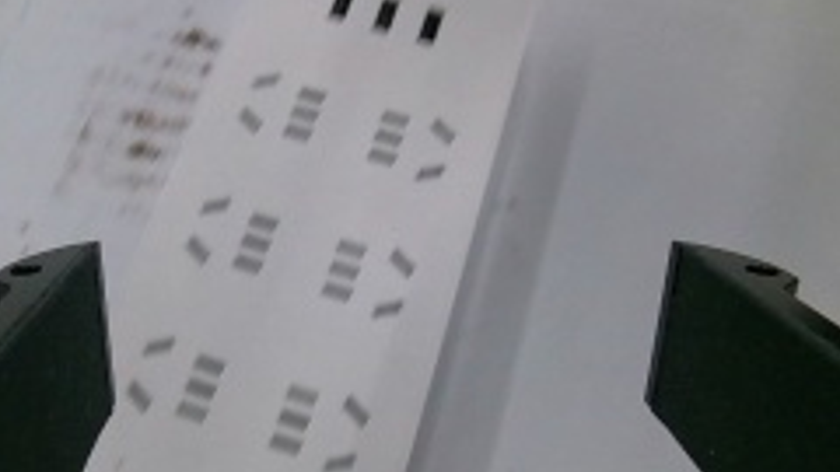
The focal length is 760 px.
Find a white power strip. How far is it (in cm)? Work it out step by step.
Position in the image: (281, 312)
Opposite edges: (137, 256), (440, 343)
Apparent span = sqrt((440 - 137)**2 + (343 - 256)**2) = 315 px
Physical span ~ 8.4 cm
Distance = focal length * physical span / apparent span = 760 * 8.4 / 315 = 20.3 cm
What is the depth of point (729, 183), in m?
0.244
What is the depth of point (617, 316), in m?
0.230
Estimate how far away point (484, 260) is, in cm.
23.6
